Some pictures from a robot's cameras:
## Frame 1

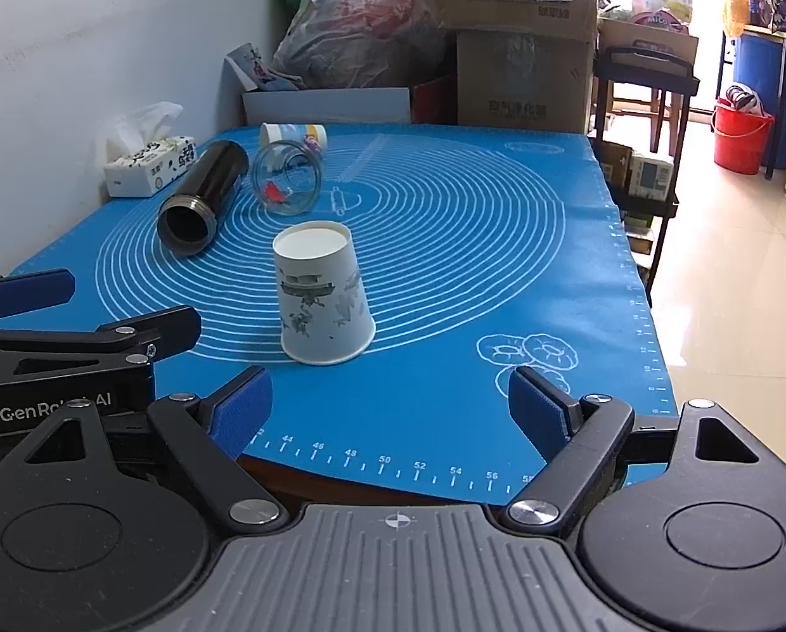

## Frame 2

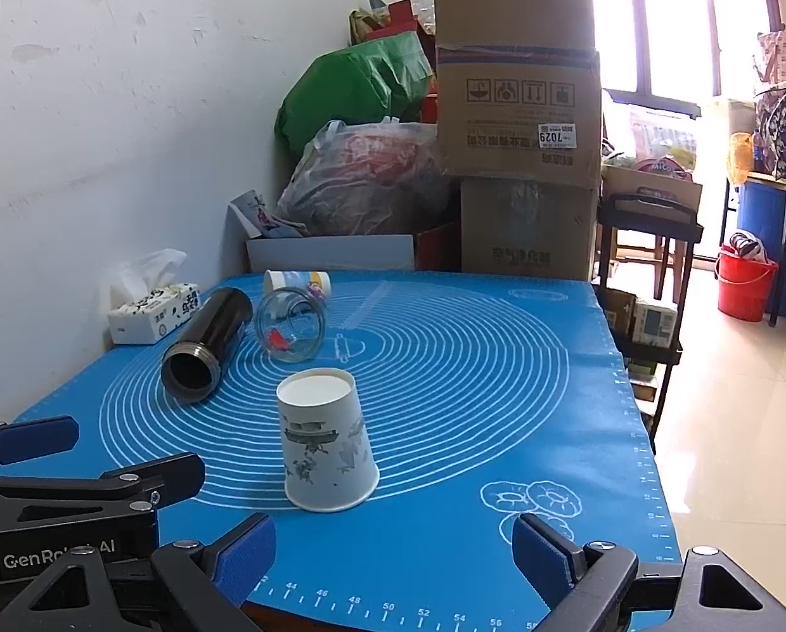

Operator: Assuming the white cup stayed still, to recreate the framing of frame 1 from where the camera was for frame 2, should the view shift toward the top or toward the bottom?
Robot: Toward the bottom.
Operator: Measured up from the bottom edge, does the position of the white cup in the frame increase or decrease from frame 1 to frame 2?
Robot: Decrease.
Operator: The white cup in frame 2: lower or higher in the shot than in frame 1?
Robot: Lower.
